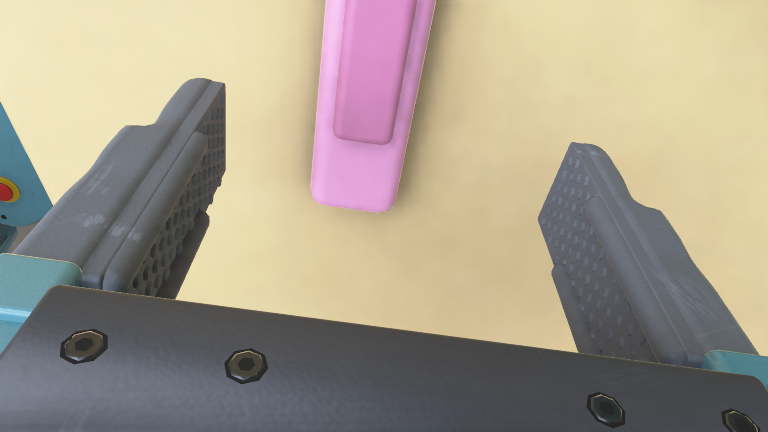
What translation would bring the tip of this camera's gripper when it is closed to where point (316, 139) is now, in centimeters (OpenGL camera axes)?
(-2.8, 1.1, -4.5)

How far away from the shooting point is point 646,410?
66 mm

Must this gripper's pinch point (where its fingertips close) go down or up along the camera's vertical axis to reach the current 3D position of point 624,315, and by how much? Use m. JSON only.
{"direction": "down", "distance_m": 0.038}

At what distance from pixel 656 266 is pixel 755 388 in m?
0.038

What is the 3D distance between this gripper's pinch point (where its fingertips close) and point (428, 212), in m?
0.080

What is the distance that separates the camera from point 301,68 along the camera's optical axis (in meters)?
0.192

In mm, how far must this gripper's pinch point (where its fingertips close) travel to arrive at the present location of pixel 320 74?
51

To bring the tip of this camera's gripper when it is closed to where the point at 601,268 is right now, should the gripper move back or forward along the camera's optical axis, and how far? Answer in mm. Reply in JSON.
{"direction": "back", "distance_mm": 32}

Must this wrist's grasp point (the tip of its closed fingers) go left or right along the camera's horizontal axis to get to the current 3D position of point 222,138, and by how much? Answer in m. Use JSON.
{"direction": "left", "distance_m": 0.047}

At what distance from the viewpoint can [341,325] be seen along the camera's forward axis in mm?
68

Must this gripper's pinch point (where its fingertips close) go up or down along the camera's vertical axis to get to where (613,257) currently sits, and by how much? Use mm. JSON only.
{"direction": "down", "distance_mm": 26}

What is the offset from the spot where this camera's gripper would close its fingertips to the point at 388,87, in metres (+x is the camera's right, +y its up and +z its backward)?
(-0.001, 0.025, -0.023)

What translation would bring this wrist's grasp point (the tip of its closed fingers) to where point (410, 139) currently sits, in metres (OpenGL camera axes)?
(0.007, 0.013, -0.056)

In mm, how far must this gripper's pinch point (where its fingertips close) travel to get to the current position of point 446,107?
57

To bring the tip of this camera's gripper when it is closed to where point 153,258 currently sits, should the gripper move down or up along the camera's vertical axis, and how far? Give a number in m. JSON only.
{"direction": "down", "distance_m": 0.025}

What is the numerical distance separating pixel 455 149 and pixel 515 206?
1.54 inches

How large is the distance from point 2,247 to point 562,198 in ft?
3.825

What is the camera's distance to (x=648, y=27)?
7.15 inches

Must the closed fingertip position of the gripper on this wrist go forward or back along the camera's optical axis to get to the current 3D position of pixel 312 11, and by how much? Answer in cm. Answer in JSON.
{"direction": "forward", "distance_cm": 2.8}

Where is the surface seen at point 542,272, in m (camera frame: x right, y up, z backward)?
(0.074, -0.026, -0.250)
